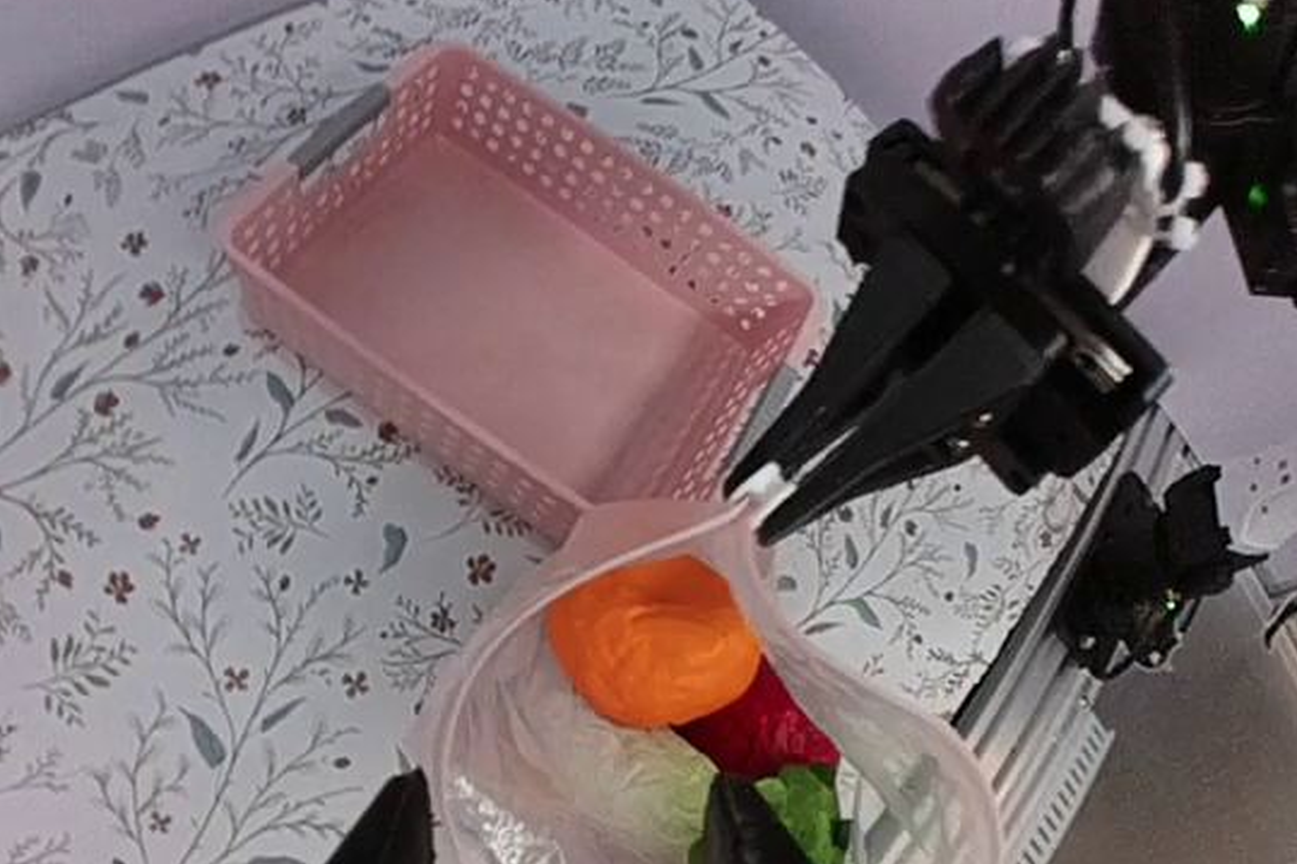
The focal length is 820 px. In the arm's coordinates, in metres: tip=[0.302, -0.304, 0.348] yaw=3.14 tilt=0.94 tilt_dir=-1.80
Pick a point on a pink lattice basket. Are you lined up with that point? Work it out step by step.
Pink lattice basket: at (407, 395)
Where the gripper would land if lowered vertically: (377, 777)
Error right in the image: about -0.003 m
Error up in the image: about 0.181 m
Image right, in the arm's axes = (cos(yaw), sin(yaw)) = (cos(3.14), sin(3.14)) = (-1.000, 0.002)
Image up, in the arm's axes = (-sin(yaw), cos(yaw)) = (-0.002, -1.000)
Move = error right * image right + error up * image up = -0.003 * (-1.000, 0.002) + 0.181 * (-0.002, -1.000) = (0.003, -0.181) m
New position = tip + move = (0.302, -0.304) + (0.003, -0.181) = (0.305, -0.485) m
Distance to move = sqrt(0.003^2 + (-0.181)^2) = 0.181 m
Lined up (within 0.02 m)? 0.181 >= 0.02, so no
